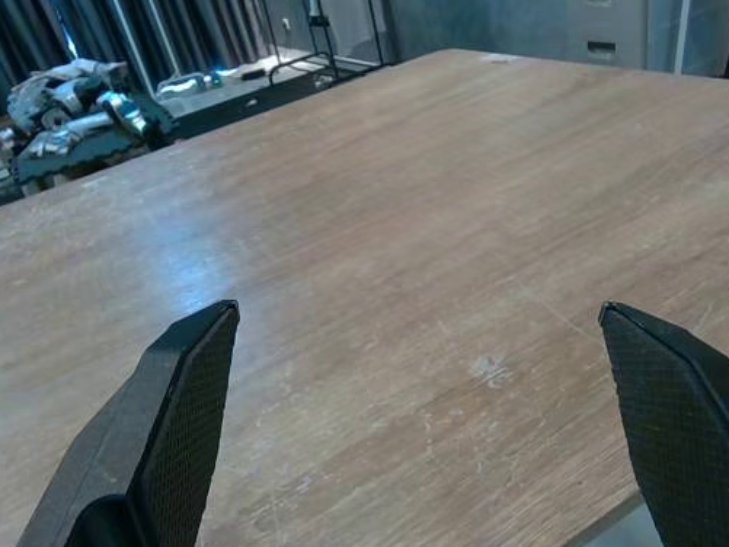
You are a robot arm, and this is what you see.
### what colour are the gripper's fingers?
the gripper's fingers are black.

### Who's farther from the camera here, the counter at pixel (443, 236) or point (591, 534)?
the counter at pixel (443, 236)

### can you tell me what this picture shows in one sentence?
a robot gripper's two fingers are over a large, scuffed wooden tabletop with nothing much on it, with a pile of jumbled stuff, dark curtains and a metal stand in the background.

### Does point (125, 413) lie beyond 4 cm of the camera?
yep

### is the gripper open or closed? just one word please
open

